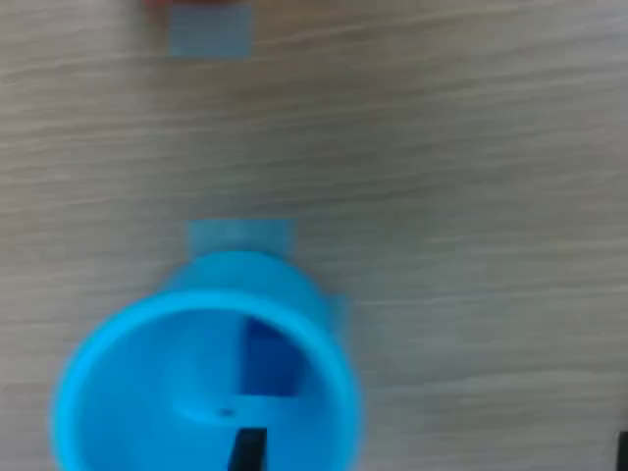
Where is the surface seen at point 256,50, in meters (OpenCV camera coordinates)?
(-0.022, -0.073, 0.235)

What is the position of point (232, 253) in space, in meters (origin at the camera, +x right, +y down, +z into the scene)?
(-0.034, 0.007, 0.254)

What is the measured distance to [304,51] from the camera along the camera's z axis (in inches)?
9.27

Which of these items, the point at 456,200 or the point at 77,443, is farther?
the point at 456,200

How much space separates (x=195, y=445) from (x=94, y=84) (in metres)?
0.158

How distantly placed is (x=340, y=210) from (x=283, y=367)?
69 millimetres

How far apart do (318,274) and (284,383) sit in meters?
0.048

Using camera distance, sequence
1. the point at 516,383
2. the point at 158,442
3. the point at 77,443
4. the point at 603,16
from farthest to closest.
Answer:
the point at 516,383, the point at 158,442, the point at 603,16, the point at 77,443

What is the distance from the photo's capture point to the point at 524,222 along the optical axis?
254mm

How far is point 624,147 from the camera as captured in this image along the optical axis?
0.246 meters

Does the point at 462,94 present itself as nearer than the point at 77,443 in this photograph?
No

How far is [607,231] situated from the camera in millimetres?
256

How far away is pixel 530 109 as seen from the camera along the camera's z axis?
0.242 metres

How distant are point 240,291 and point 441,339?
115 millimetres

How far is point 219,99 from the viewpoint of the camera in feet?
0.789

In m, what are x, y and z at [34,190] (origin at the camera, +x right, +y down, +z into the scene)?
(-0.115, -0.019, 0.251)

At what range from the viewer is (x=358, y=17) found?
23.2cm

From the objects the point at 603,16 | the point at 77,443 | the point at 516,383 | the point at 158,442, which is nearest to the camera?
the point at 77,443

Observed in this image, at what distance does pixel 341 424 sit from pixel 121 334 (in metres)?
0.077

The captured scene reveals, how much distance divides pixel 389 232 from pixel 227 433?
0.384ft

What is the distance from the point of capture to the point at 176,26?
233mm

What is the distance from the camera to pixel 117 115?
0.242m

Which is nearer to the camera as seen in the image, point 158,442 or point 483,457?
point 158,442
